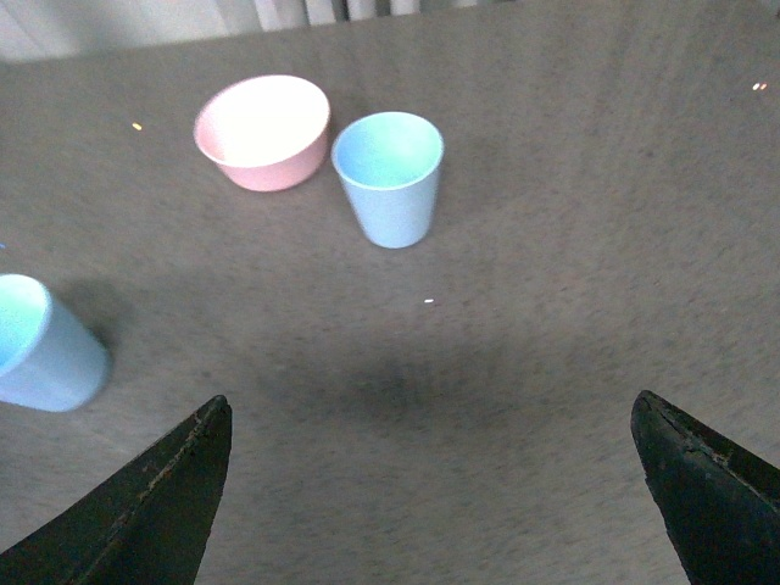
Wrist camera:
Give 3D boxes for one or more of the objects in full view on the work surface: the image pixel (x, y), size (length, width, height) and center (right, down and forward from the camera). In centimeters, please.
light blue cup: [386, 163]; [7.9, 7.6, 8.4]; [0.3, -7.8, 37.3] cm

